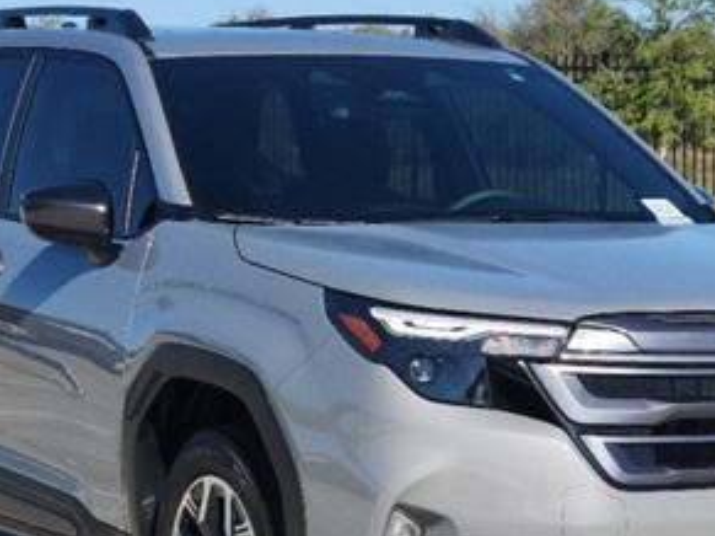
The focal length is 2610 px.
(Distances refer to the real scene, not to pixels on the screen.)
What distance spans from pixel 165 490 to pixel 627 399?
1.44m

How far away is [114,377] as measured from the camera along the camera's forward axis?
741cm

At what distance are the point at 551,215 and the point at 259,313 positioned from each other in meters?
1.21

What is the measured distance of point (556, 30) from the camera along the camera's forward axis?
71.3 metres

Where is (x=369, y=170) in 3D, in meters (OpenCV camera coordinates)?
(0.04, -0.28, 7.67)

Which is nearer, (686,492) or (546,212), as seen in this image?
(686,492)

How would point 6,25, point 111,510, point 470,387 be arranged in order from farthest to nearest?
point 6,25 > point 111,510 > point 470,387

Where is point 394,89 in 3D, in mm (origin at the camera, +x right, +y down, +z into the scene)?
(114, -550, 8089)

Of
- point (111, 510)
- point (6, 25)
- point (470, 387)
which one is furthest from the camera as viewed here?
point (6, 25)

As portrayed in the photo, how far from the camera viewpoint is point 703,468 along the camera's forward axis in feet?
21.1

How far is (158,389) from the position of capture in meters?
7.20

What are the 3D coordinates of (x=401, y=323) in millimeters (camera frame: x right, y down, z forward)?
(108, 135, 6400)

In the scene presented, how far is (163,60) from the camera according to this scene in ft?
25.8

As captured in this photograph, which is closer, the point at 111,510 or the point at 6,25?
the point at 111,510

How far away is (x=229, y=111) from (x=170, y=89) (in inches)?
7.4

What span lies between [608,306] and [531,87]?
7.28 feet

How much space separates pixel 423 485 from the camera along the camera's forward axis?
6.27 metres

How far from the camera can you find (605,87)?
31.6 metres

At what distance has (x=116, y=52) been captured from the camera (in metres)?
7.97

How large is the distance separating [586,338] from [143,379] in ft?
4.77

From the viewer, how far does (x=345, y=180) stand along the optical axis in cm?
758

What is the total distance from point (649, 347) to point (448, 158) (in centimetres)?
174

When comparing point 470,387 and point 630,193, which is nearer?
point 470,387
